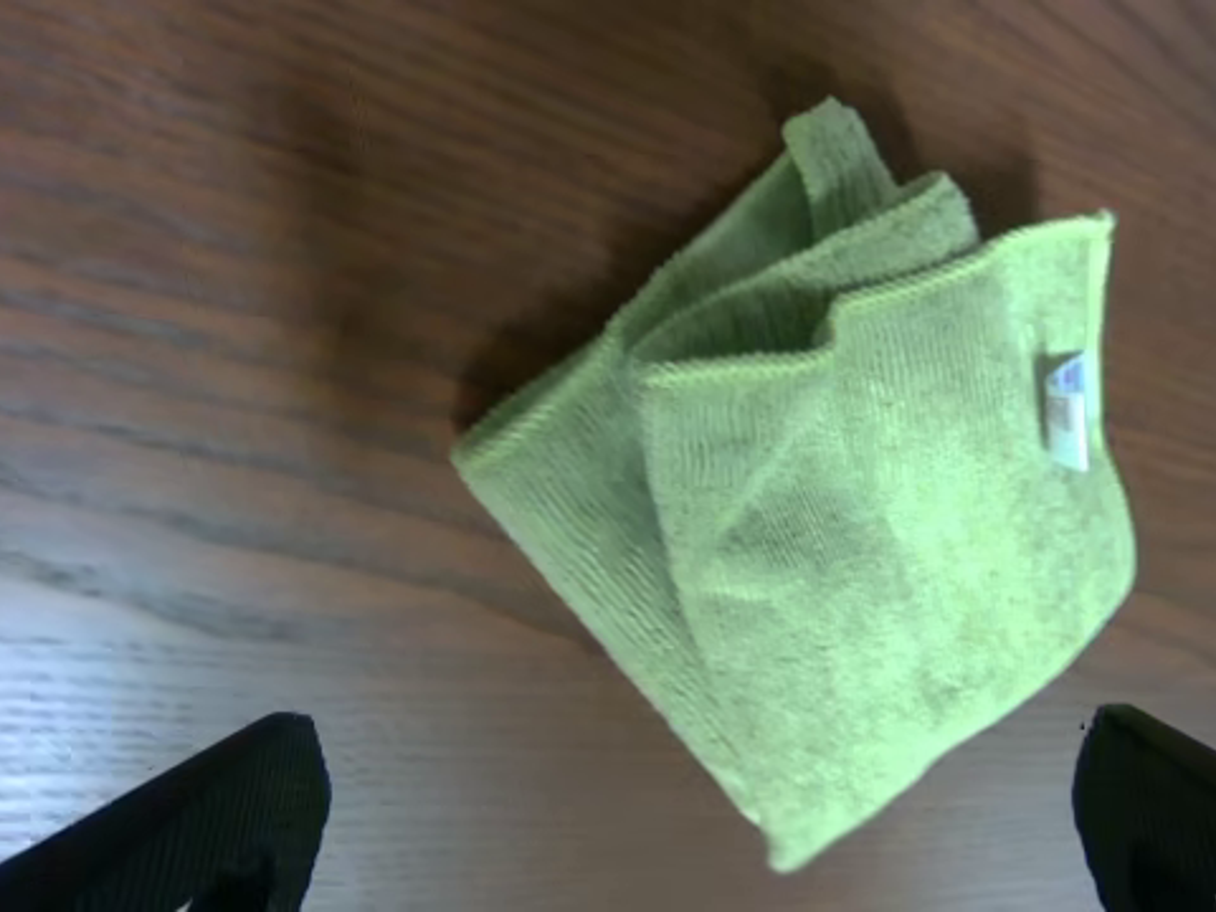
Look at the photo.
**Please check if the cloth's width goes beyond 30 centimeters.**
nope

